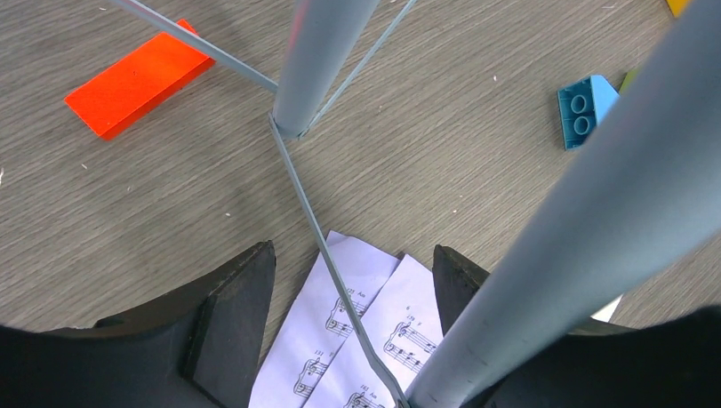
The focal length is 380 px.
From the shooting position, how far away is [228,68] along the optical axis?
229 mm

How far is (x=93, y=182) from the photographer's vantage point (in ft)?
0.675

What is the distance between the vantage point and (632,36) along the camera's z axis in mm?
320

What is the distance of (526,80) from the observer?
0.288 meters

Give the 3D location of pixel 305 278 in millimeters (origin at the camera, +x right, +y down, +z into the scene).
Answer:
(-34, 46, 235)

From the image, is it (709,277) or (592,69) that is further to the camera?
(709,277)

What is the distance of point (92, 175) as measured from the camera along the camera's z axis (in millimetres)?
206

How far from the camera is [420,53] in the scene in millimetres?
265

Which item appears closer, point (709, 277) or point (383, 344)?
point (383, 344)

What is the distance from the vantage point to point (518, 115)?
0.933 feet

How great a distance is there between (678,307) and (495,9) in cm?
28.5

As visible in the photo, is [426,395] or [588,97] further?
[588,97]

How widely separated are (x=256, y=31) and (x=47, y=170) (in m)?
0.139

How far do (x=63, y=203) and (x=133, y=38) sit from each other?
0.099 metres

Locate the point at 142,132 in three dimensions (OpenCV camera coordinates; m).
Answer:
(-0.122, -0.040, 0.214)

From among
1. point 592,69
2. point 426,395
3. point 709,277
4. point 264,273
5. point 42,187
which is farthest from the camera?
point 709,277

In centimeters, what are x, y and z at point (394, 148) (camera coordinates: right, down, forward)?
(2.2, -3.6, 25.5)

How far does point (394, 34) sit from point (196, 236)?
183 millimetres

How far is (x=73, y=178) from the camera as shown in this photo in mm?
203

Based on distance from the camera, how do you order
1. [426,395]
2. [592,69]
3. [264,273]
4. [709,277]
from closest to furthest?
1. [426,395]
2. [264,273]
3. [592,69]
4. [709,277]

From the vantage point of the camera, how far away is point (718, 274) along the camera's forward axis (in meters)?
0.332

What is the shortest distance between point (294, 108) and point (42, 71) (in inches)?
5.80

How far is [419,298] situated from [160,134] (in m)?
0.186
